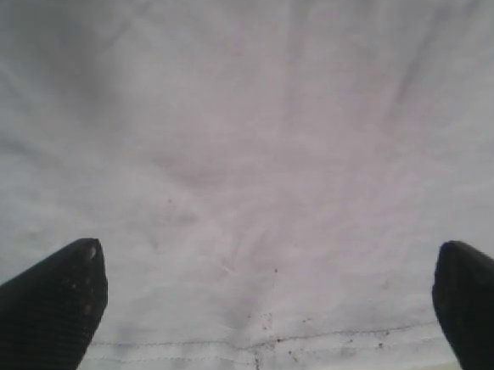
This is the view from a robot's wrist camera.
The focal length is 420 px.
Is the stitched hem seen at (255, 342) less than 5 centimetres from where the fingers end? No
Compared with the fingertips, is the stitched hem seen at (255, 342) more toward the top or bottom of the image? Bottom
